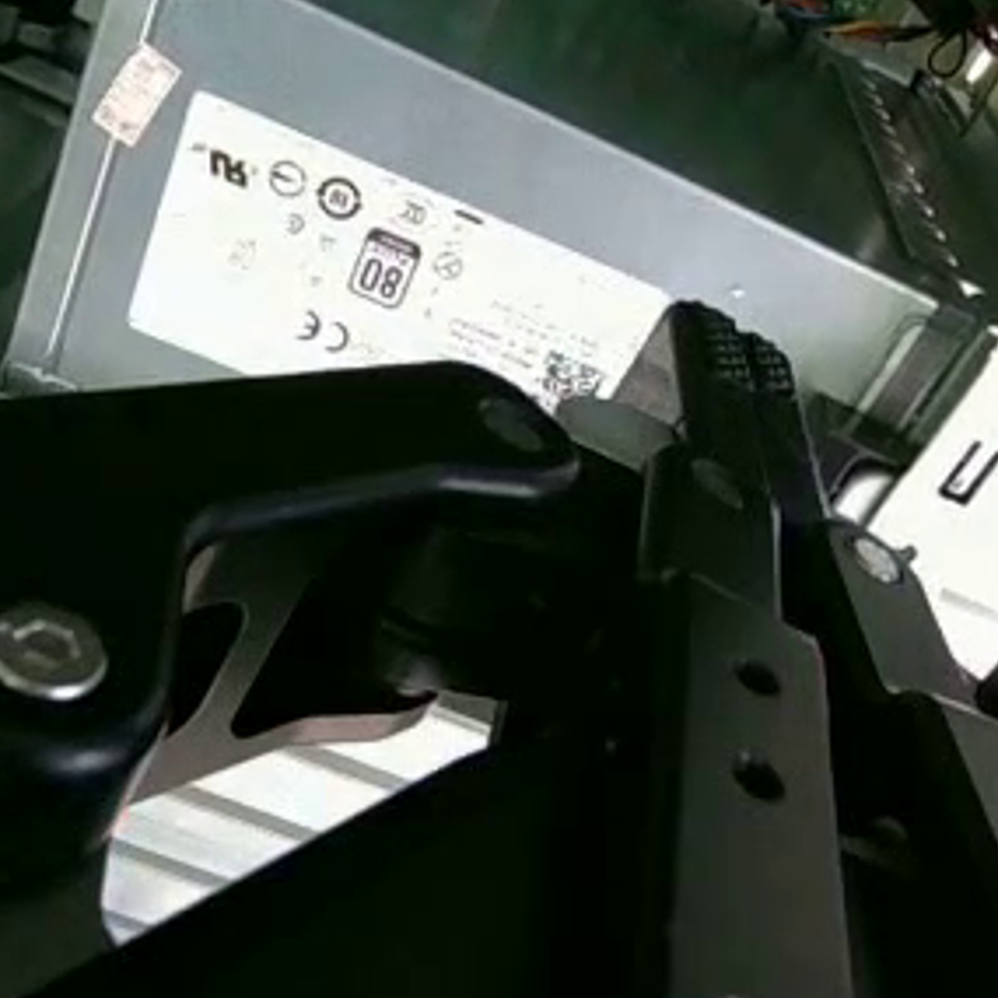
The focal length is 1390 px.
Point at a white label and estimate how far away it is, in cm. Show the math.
Position in the image: (141, 85)
Endpoints: (108, 136), (161, 57)
Span in pixels = √((161 - 108)² + (136 - 57)²) = 95 px
True span ≈ 1.5 cm
Distance = focal length × true span / span in pixels = 1390 × 1.5 / 95 = 21.9 cm
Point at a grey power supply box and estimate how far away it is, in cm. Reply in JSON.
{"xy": [400, 120], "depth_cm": 20.6}
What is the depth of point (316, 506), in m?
0.097
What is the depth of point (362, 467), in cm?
10.1
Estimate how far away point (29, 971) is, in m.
0.070
